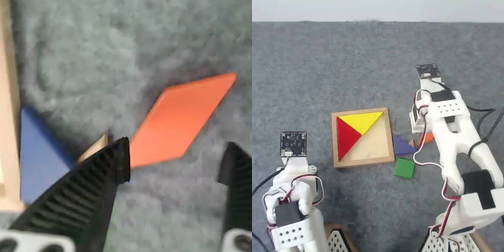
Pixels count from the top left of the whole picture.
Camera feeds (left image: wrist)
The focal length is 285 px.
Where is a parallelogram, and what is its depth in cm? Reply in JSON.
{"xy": [183, 117], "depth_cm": 14.4}
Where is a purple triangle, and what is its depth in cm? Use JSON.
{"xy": [39, 156], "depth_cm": 14.7}
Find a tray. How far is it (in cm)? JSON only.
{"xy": [8, 78], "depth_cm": 13.6}
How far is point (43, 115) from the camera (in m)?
0.152
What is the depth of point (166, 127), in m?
0.146
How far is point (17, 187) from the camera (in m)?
0.156
